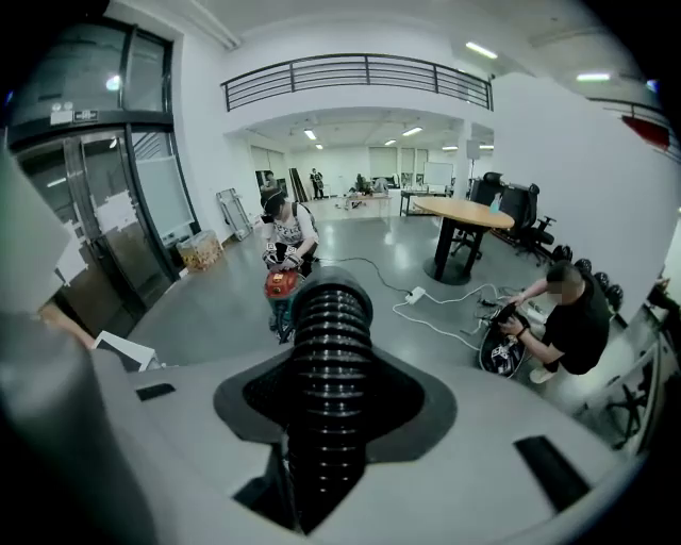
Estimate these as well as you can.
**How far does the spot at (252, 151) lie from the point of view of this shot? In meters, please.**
4.1

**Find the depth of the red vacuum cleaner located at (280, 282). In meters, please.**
1.1

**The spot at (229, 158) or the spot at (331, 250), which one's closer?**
spot at (331, 250)

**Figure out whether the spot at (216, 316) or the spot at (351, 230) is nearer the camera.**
spot at (216, 316)

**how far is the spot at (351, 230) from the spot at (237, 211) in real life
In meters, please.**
2.6

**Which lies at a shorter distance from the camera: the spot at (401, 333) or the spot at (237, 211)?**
spot at (401, 333)

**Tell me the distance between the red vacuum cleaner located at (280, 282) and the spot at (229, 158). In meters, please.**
3.8

